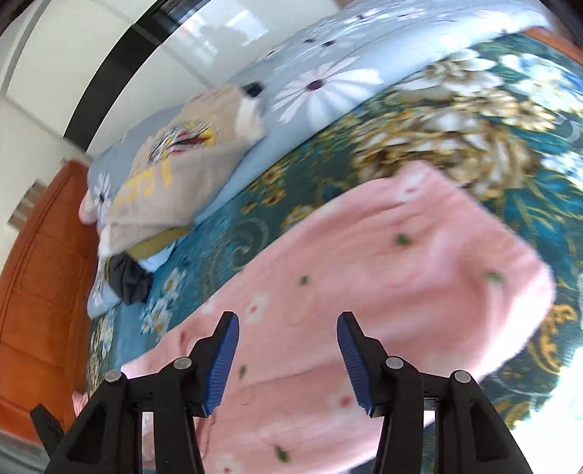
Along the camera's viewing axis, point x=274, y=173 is 398 mm out.
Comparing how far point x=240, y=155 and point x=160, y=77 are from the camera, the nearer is point x=240, y=155.
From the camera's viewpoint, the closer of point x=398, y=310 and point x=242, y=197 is point x=398, y=310.
